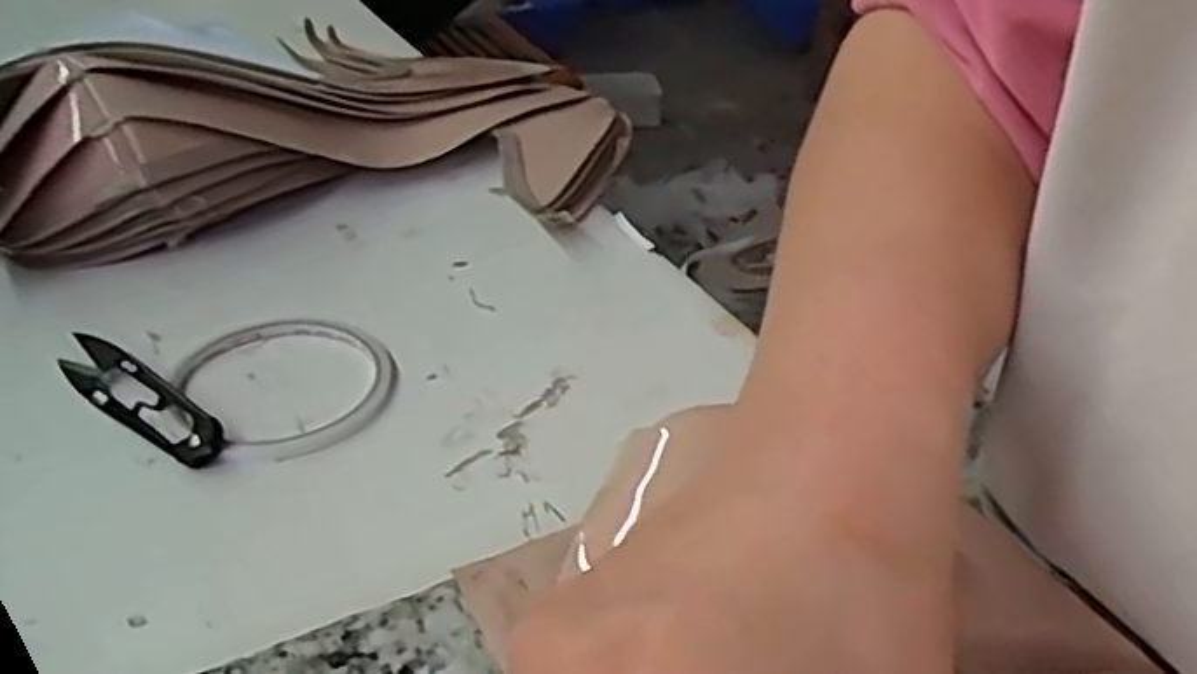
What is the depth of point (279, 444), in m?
0.397
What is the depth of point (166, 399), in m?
0.374
